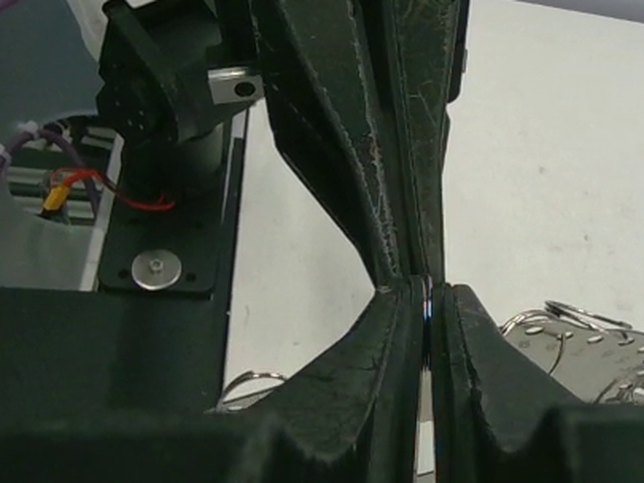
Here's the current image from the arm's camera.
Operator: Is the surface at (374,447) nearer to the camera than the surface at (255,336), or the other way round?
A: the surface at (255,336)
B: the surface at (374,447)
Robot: B
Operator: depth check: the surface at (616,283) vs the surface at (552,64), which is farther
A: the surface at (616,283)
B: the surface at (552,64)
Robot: B
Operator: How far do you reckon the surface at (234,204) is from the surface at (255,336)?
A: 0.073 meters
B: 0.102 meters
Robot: B
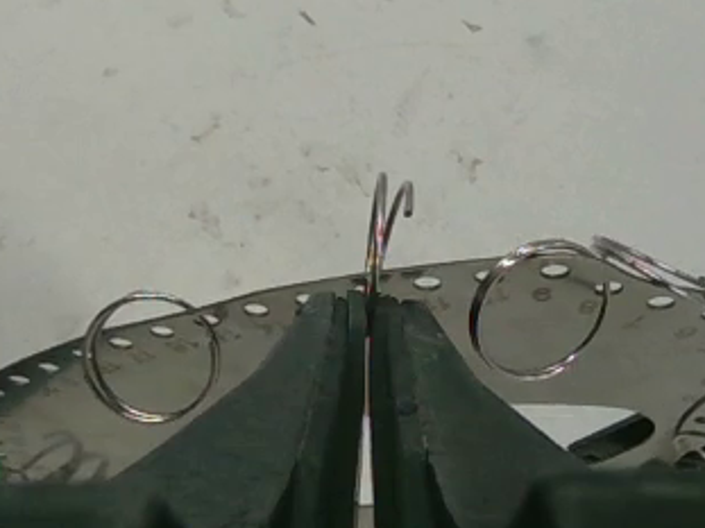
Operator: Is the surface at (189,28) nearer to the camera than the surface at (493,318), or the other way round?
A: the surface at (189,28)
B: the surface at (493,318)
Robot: B
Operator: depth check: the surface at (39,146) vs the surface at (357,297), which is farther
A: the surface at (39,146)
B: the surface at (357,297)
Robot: A
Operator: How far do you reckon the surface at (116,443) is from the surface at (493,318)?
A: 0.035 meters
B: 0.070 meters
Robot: B
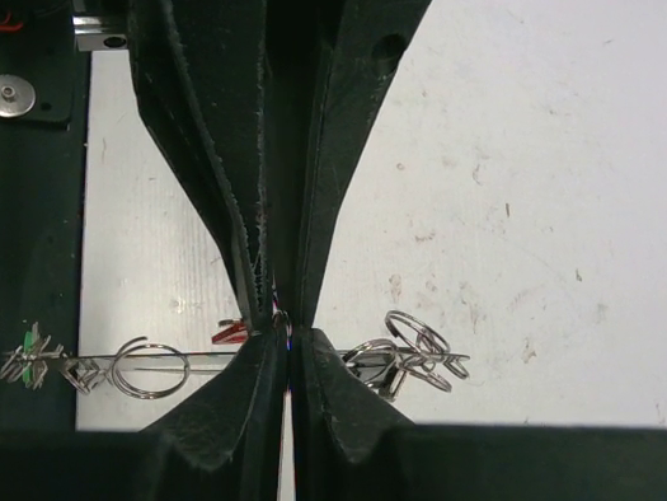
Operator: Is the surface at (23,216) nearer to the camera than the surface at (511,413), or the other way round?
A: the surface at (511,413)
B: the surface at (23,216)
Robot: B
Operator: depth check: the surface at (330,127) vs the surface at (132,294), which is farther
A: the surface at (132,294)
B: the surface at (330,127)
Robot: A
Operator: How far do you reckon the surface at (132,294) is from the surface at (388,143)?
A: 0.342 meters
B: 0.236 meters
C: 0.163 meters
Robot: B
